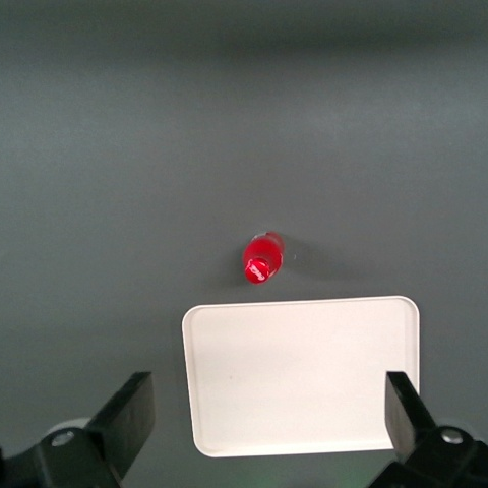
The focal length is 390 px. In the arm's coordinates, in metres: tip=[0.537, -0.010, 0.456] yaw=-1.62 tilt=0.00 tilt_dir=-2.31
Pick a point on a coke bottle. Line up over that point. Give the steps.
Coke bottle: at (263, 258)
Spot straight below the gripper: (285, 240)
Offset right in the picture ≈ -0.024 m
Offset up in the picture ≈ -0.004 m
Picture right, in the arm's axes = (cos(yaw), sin(yaw)) = (cos(-1.62), sin(-1.62)) = (-0.049, -0.999)
Picture up, in the arm's axes = (-sin(yaw), cos(yaw)) = (0.999, -0.049)
Move = offset right · picture right + offset up · picture up = -0.024 · (-0.049, -0.999) + (-0.004) · (0.999, -0.049) = (-0.003, 0.024) m
New position = tip + move = (0.537, -0.010) + (-0.003, 0.024) = (0.534, 0.014) m
Distance to move = √((-0.003)² + 0.024²) = 0.024 m
Already lined up (within 0.02 m)? 0.024 ≥ 0.02, so no
